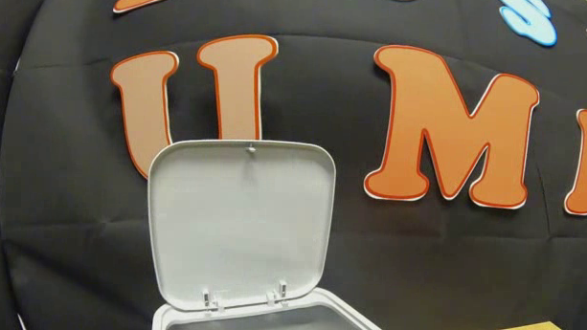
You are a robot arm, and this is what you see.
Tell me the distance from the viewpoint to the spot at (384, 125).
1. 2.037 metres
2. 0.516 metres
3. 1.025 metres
2.
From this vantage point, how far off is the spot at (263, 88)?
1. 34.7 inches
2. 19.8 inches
2.
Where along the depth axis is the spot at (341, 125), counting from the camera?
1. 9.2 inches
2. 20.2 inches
2.
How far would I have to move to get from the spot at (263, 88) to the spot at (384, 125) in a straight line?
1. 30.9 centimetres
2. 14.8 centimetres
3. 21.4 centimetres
3.
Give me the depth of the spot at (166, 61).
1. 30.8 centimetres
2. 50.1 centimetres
2.
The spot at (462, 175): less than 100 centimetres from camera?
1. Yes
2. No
1.
